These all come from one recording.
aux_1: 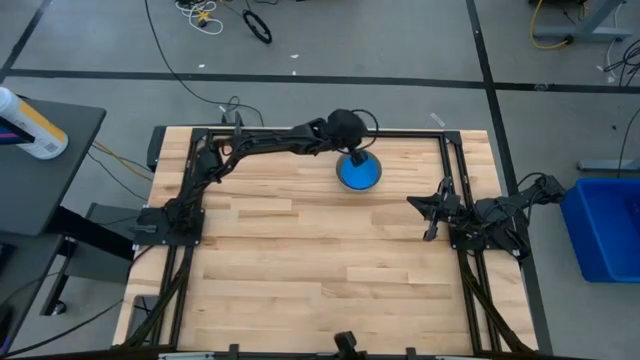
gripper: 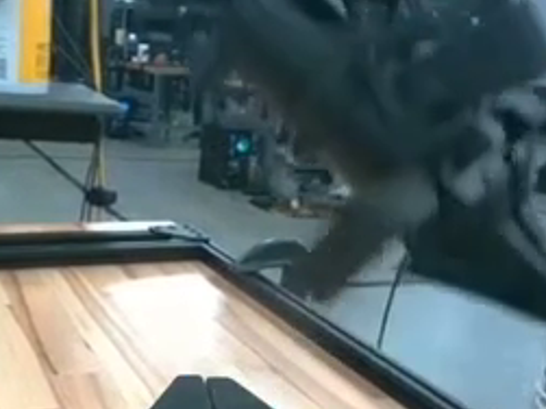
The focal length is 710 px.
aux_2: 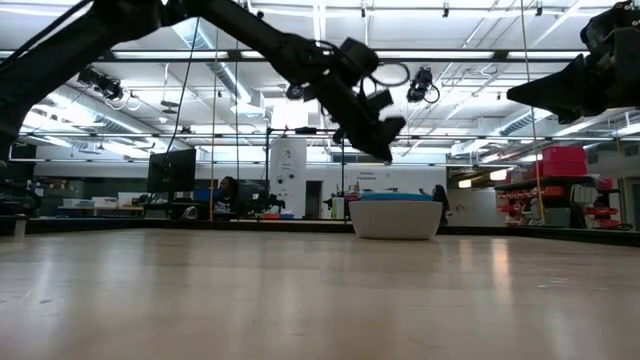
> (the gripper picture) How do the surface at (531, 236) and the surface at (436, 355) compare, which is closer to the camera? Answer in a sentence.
Between the surface at (531, 236) and the surface at (436, 355), the one that comes first in depth is the surface at (531, 236).
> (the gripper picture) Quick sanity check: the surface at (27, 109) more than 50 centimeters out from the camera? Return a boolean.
True
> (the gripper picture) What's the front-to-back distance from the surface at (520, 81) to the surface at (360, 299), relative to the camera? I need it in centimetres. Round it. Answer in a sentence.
Along the optical axis, the surface at (360, 299) is offset behind the surface at (520, 81) by 311 centimeters.
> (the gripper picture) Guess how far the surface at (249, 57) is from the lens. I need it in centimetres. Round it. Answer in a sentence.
The depth of the surface at (249, 57) is 34 centimeters.
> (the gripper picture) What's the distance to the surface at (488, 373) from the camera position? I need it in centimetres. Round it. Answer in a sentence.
The camera's distance to the surface at (488, 373) comes out to 274 centimeters.
